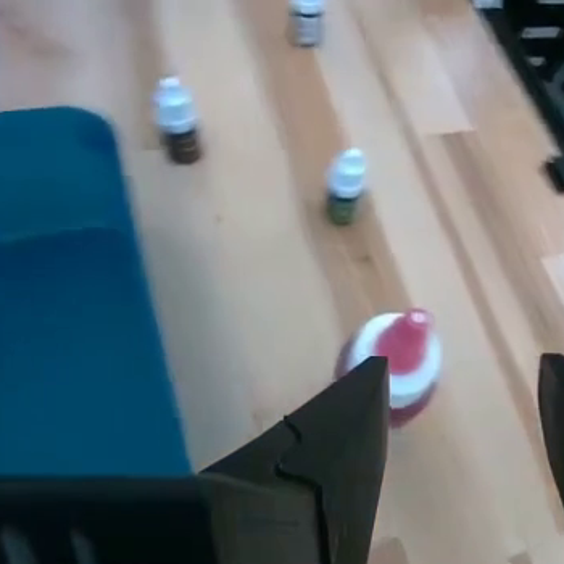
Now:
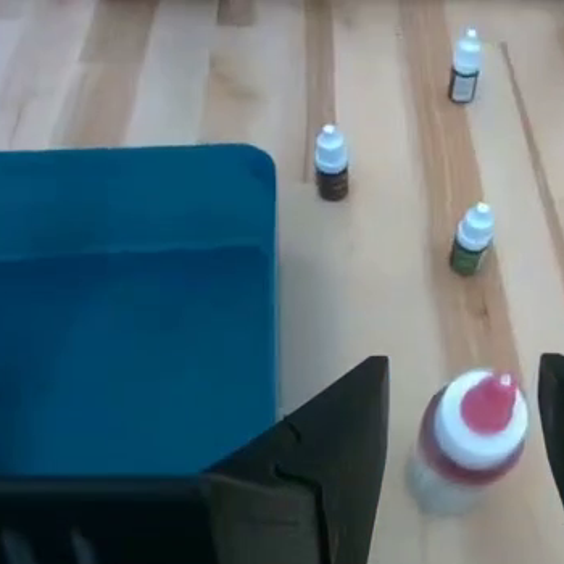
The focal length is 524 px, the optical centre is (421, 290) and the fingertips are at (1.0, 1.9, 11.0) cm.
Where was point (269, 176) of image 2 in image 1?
[111, 142]
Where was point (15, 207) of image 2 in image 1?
out of view
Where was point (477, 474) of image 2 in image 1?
[399, 412]
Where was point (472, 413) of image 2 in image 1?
[389, 356]
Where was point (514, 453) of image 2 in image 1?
[431, 386]
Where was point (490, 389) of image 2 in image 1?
[404, 328]
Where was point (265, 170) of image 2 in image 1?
[103, 135]
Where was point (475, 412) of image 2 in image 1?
[391, 355]
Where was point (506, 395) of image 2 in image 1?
[420, 334]
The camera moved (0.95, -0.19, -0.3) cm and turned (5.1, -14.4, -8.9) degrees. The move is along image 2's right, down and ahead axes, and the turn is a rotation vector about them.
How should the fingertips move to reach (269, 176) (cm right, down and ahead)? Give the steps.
Match in image 1: (111, 142)
Lens distortion: small, but there's too little parallax to triangulate reliably
Depth by eye: about 24.1 cm
Right of the camera = (x - centre x) * depth / focal length = (269 - 421) * 24.1 / 524 = -7.0 cm
Down from the camera = (y - centre y) * depth / focal length = (176 - 290) * 24.1 / 524 = -5.2 cm
Offset = (right, down, depth) - fingertips = (-7.0, -5.2, 24.1) - (1.0, 1.9, 11.0) = (-8.0, -7.1, 13.1) cm
Between the fingers? no
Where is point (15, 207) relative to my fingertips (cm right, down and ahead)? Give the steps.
Match in image 1: out of view, so can't triangulate
Depth by eye: about 25.0 cm
Right of the camera: about -19.7 cm
Down from the camera: about -4.0 cm
Offset = (right, down, depth) - fingertips = (-19.7, -4.0, 25.0) - (1.0, 1.9, 11.0) = (-20.7, -5.9, 14.0) cm
Between the fingers? no
